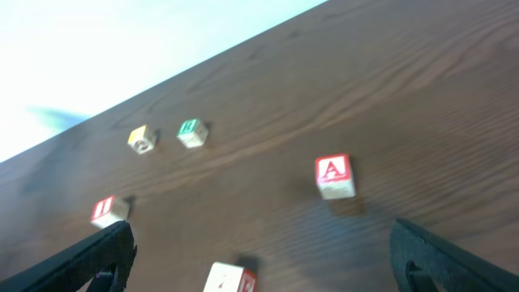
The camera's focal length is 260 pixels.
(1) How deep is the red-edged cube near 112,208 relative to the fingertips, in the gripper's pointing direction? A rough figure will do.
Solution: 20 cm
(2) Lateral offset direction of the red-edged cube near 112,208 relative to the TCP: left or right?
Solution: Left
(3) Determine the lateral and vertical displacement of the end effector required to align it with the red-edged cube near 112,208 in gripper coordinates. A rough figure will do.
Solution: 19 cm to the left and 15 cm down
